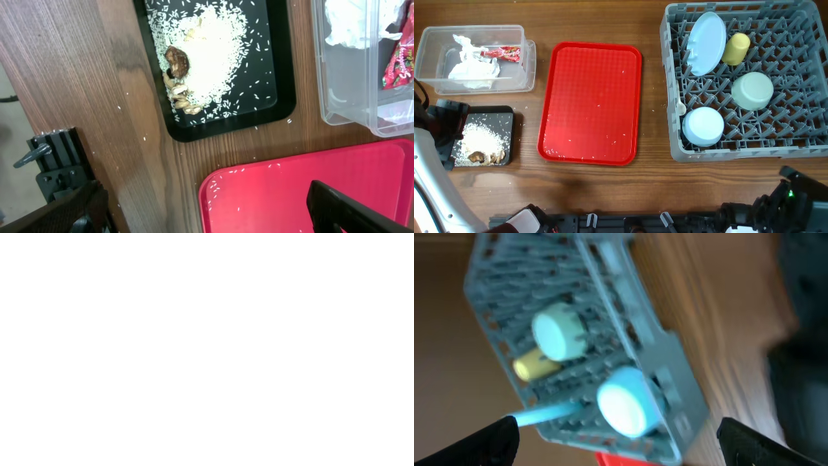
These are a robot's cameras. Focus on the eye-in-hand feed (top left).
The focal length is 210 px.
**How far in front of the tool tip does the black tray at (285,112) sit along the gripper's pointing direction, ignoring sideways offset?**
Around 228 millimeters.

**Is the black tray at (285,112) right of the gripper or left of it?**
Right.

